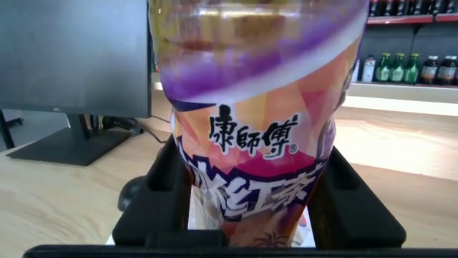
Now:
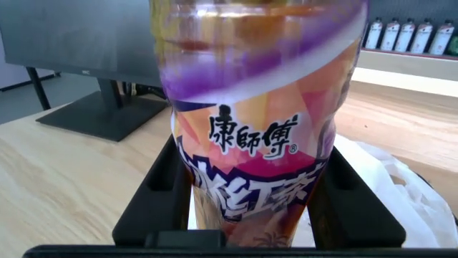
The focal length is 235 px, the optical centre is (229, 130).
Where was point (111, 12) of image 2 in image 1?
[80, 60]
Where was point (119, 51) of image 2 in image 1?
[87, 90]
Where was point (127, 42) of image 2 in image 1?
[94, 83]
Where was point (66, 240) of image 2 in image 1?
[38, 240]
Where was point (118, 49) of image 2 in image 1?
[86, 88]
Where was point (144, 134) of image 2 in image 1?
[109, 158]
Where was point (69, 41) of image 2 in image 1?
[42, 85]
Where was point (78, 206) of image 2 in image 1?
[49, 216]
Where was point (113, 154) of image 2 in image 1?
[81, 175]
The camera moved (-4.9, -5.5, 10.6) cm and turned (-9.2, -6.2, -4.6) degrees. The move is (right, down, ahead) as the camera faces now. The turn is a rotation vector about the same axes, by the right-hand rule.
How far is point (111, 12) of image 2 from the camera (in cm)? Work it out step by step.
Match in image 1: (80, 60)
Lens distortion: small
With the camera's turn undone = (80, 60) rotated by (9.2, 6.2, 4.6) degrees = (113, 11)
Disparity in x = 113 − 111 = 2 px, too small to triangulate
Estimated depth ≈ 44.8 cm
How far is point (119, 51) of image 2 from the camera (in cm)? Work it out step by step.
Match in image 1: (87, 90)
Lens distortion: small
With the camera's turn undone = (87, 90) rotated by (9.2, 6.2, 4.6) degrees = (119, 43)
Disparity in y = 43 − 51 = -8 px, too small to triangulate
Estimated depth ≈ 46.2 cm
